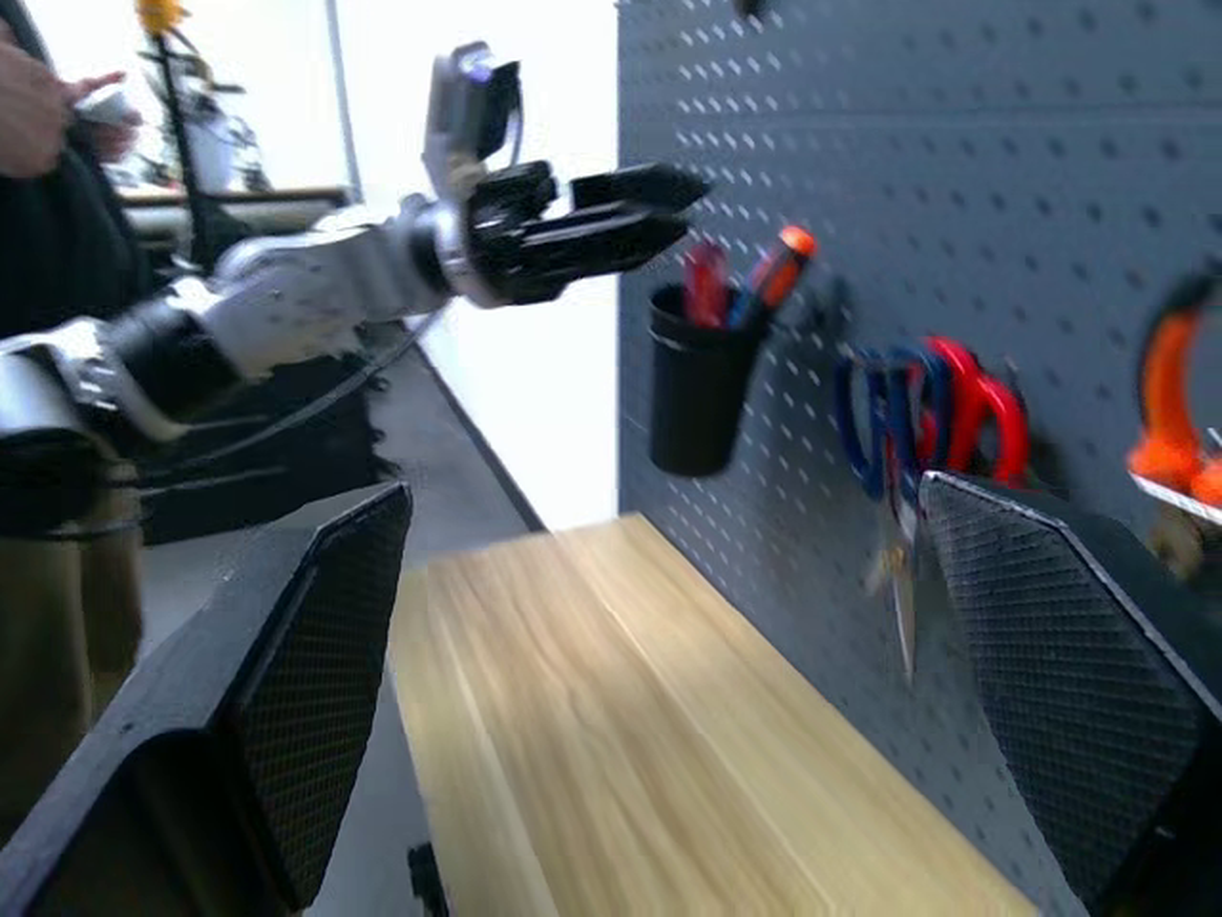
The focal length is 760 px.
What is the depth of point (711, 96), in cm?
54.3
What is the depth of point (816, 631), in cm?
57.1
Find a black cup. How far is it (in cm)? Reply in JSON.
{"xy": [701, 363], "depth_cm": 45.7}
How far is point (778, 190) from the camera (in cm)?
49.3
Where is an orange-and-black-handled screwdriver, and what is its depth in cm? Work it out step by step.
Pixel: (774, 277)
Endpoints: (741, 327), (804, 232)
Span in the image = sqrt((804 - 741)^2 + (327 - 232)^2) = 114 px
True span: about 6.4 cm
Depth = focal length * true span / span in the image = 760 * 6.4 / 114 = 42.7 cm
